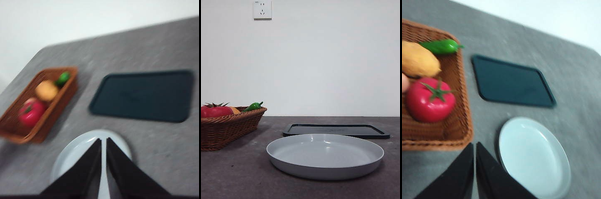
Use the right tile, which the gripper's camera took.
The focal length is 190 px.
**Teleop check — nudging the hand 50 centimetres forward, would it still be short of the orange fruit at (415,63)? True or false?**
false

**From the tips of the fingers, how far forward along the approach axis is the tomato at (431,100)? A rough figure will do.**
about 0.19 metres

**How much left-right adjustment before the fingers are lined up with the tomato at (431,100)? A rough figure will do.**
0.07 metres to the left

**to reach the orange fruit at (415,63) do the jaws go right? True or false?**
false

